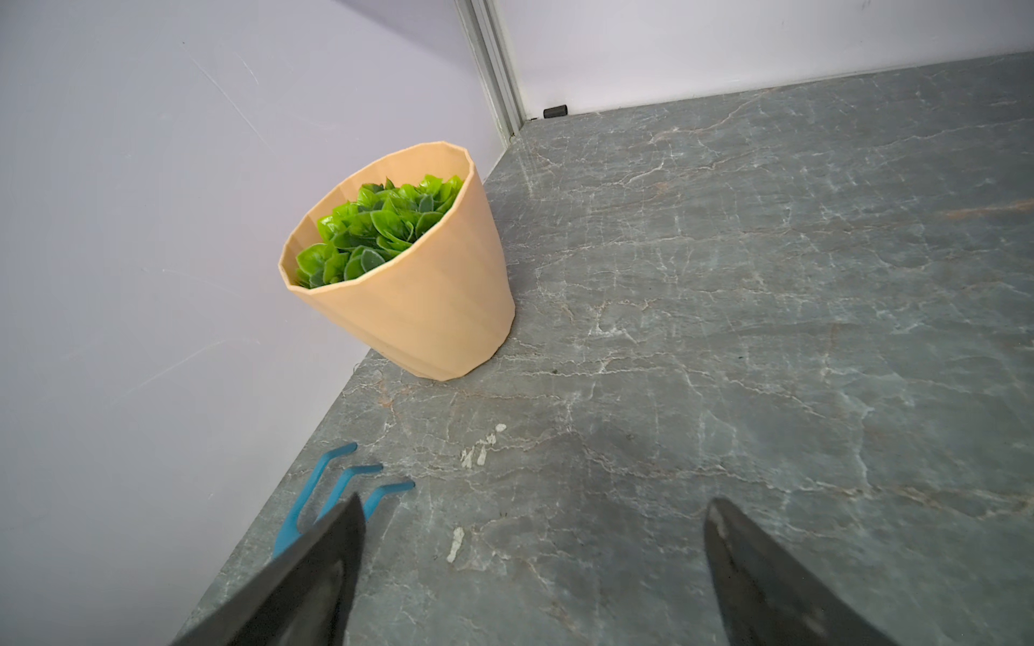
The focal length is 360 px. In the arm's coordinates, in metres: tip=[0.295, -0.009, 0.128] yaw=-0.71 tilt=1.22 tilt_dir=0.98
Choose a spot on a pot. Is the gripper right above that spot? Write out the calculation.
Pot: pixel (426, 302)
Going straight down, the gripper lands at: (590, 594)
Gap right in the image: about -0.067 m
Gap up in the image: about 0.123 m
Image right, in the arm's axes = (cos(yaw), sin(yaw)) = (cos(-0.71), sin(-0.71)) = (0.758, -0.652)
Image up, in the arm's axes = (-sin(yaw), cos(yaw)) = (0.652, 0.758)
Move = gap right * image right + gap up * image up = -0.067 * (0.758, -0.652) + 0.123 * (0.652, 0.758) = (0.029, 0.137) m
Goal = tip + move = (0.295, -0.009) + (0.029, 0.137) = (0.324, 0.128) m
Distance to move = sqrt(0.029^2 + 0.137^2) = 0.140 m
Lined up (within 0.02 m)? 0.140 >= 0.02, so no
